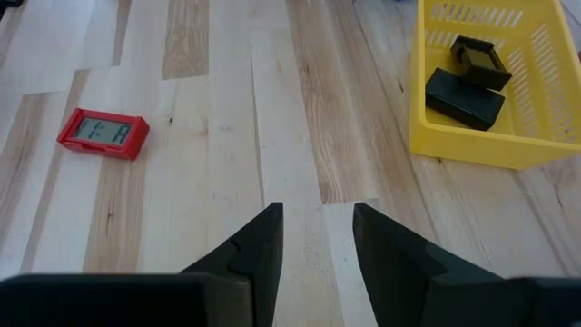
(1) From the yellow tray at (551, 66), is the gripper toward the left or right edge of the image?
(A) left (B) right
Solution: A
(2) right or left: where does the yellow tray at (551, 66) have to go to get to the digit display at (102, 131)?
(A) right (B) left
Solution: B
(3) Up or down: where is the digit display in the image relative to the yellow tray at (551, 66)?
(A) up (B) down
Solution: B
